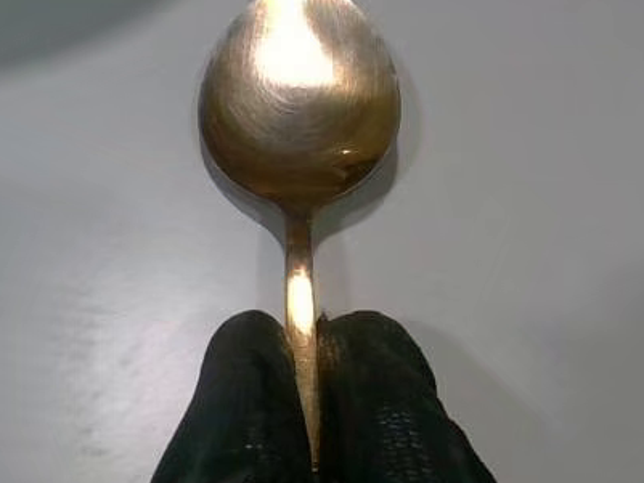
Can you measure the point at (338,56) to the brass spoon near (299,79)? A rough figure will do.
0.01 m
Depth to the brass spoon near (299,79), please.
a. 0.25 m
b. 0.06 m
c. 0.12 m
d. 0.53 m
c.
depth of the point at (338,56)
a. 0.03 m
b. 0.12 m
c. 0.01 m
d. 0.06 m
b.
Compute the depth of the point at (114,390) in camera coordinates.
a. 0.10 m
b. 0.06 m
a.
